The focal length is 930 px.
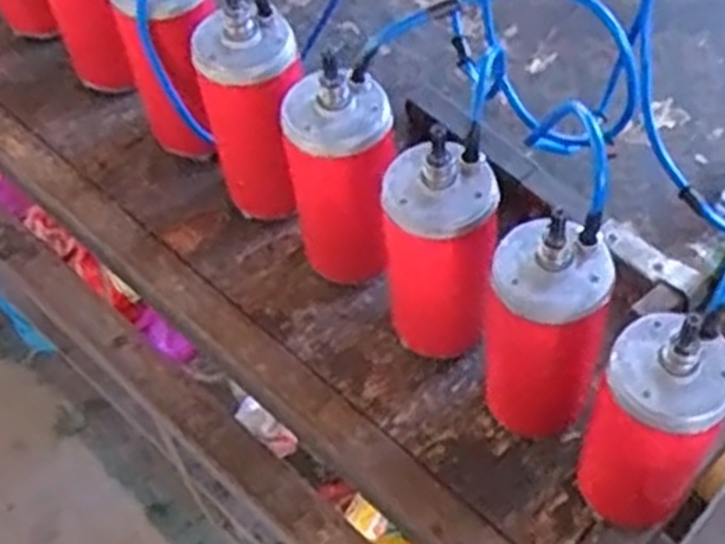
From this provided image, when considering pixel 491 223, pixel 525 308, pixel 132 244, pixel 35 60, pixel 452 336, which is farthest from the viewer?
pixel 35 60

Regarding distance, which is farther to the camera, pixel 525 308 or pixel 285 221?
pixel 285 221

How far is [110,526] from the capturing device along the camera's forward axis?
150.1cm

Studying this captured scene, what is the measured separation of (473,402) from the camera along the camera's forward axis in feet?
2.28

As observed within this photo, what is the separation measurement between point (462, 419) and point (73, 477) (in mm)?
1045

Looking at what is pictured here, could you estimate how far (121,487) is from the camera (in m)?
1.53

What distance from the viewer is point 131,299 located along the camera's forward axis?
59.19 inches

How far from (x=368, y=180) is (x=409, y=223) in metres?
0.08

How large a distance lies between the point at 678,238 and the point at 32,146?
1.891ft

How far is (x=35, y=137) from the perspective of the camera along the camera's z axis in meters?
0.87

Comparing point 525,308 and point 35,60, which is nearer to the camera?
point 525,308

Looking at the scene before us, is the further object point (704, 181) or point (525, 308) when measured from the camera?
point (704, 181)

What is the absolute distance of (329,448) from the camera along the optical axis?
2.232 ft

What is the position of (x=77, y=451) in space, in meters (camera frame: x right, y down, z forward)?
(-0.462, 0.296, 1.573)

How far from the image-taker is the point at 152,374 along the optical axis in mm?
742

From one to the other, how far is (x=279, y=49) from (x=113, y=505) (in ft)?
3.41

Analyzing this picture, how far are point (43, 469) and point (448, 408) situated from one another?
3.532 feet

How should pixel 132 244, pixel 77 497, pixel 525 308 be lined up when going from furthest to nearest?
pixel 77 497
pixel 132 244
pixel 525 308

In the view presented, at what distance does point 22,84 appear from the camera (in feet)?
3.05

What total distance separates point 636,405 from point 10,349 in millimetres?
1401

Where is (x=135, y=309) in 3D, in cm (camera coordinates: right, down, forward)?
(-35.2, 6.1, 151.2)

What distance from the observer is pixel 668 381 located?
1.653 ft

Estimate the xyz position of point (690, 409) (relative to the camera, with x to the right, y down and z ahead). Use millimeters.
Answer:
(183, 77, 497)
